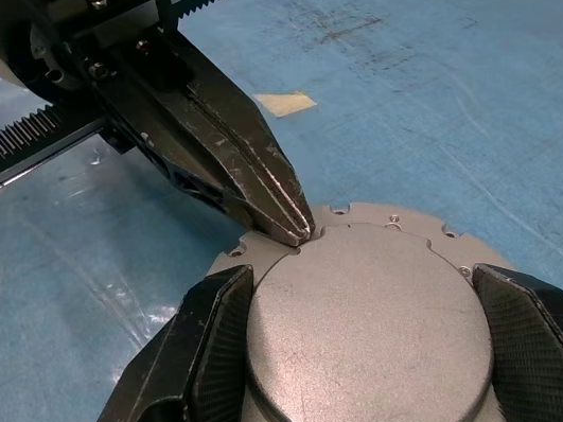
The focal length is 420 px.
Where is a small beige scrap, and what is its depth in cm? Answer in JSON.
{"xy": [283, 105], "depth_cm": 22.8}
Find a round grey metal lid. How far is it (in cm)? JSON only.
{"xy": [368, 333], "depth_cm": 8.9}
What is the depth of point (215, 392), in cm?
7.0
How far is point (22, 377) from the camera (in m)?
0.129
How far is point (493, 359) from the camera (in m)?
0.088
